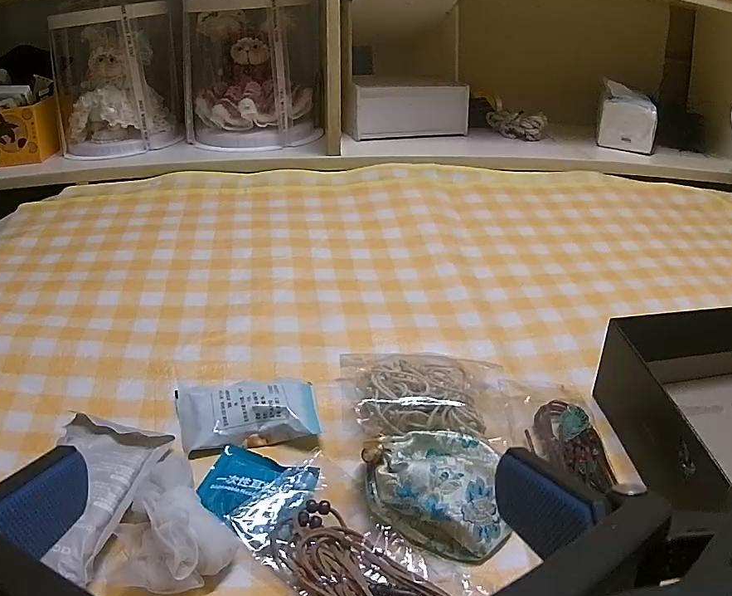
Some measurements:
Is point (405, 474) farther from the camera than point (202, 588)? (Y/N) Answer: Y
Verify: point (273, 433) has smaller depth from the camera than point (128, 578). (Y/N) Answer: N
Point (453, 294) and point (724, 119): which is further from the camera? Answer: Point (724, 119)
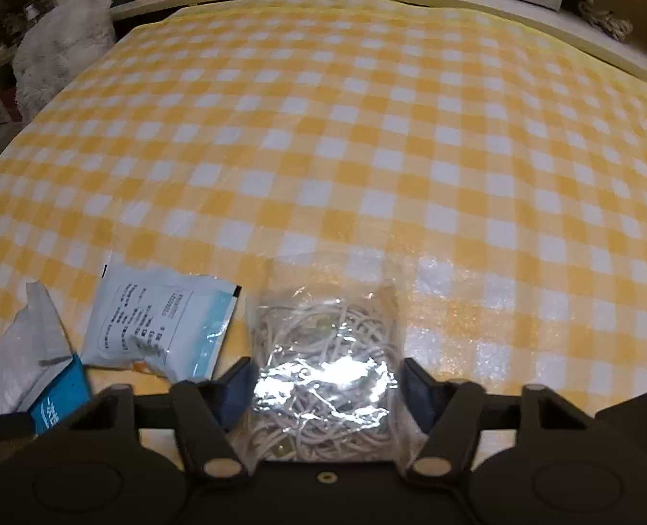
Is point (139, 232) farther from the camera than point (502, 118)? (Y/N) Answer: N
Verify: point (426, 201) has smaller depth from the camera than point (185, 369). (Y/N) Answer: N
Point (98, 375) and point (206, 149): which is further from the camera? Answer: Point (206, 149)
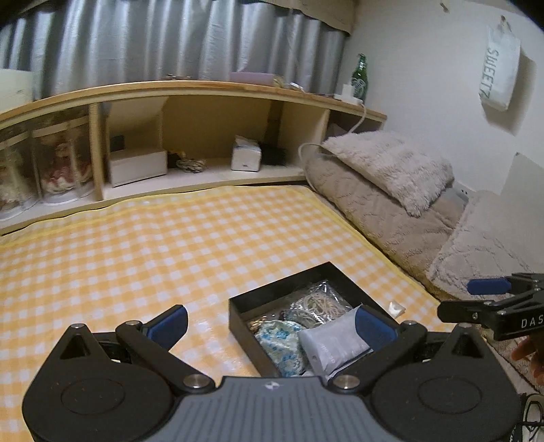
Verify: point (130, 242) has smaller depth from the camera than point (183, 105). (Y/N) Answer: Y
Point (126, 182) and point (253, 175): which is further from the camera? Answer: Point (253, 175)
